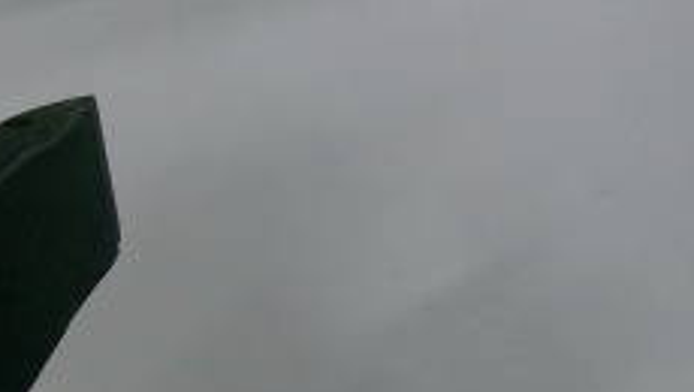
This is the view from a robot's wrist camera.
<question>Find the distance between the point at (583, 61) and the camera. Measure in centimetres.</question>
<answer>22.3 centimetres.</answer>
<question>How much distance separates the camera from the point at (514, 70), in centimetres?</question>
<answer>21.9 centimetres.</answer>
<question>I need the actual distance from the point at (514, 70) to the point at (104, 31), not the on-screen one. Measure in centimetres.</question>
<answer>14.0 centimetres.</answer>
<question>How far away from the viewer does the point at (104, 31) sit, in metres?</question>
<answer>0.222 metres.</answer>
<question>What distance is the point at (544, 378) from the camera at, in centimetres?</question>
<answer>16.0 centimetres.</answer>
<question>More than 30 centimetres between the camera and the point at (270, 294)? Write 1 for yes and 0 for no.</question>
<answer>0</answer>
